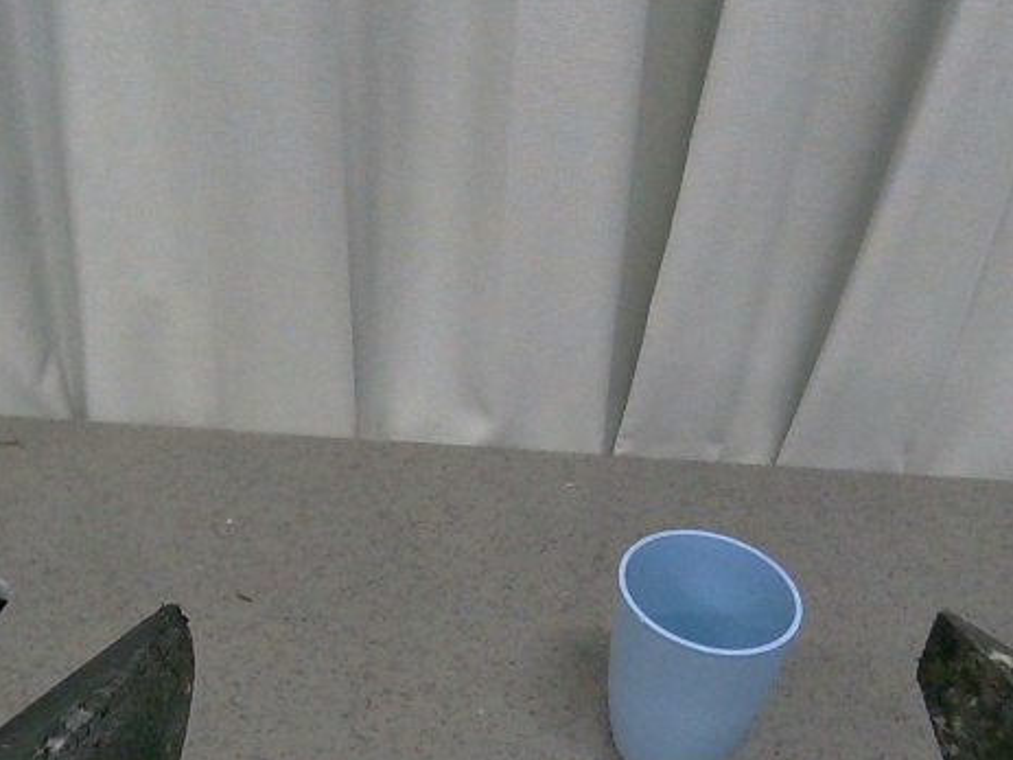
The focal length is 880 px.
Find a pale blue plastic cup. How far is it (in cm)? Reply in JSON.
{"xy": [705, 607], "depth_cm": 43.0}
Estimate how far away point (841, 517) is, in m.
0.615
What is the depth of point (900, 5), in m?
0.508
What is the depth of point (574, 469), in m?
0.643
